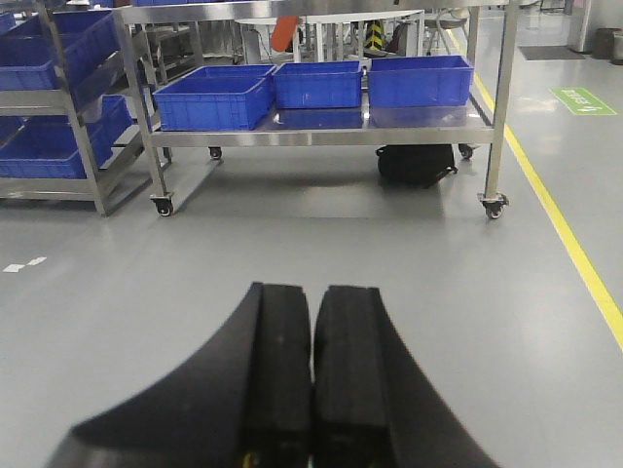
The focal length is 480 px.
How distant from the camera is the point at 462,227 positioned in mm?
1914

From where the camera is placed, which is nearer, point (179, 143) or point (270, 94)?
point (179, 143)

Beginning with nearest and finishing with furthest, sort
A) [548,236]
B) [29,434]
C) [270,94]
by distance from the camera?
[29,434]
[548,236]
[270,94]

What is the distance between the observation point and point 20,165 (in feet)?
6.934

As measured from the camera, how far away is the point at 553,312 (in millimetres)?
1450

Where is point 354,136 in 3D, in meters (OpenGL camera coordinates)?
(0.203, 0.298, -1.890)

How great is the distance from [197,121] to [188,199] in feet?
1.408

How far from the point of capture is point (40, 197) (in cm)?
216.2

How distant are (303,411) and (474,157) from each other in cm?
264.5

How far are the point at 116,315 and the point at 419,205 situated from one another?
4.210 feet

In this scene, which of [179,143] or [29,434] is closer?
[29,434]

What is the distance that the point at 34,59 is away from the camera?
2276 millimetres

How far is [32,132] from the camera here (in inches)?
92.70

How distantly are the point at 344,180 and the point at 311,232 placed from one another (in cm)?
51.8

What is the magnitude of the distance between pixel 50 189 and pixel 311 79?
1.258 metres

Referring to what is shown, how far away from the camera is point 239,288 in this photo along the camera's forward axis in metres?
1.632

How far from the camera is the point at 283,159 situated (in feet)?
8.762

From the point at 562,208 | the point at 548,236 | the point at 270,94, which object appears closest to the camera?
the point at 548,236

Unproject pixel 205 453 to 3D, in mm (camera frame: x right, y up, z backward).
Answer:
(-12, -30, -60)

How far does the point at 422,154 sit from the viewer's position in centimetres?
220.5

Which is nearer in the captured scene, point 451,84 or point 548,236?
point 548,236

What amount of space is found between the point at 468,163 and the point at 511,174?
224 mm

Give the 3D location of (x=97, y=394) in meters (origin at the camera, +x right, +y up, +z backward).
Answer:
(-0.534, -0.474, -1.259)
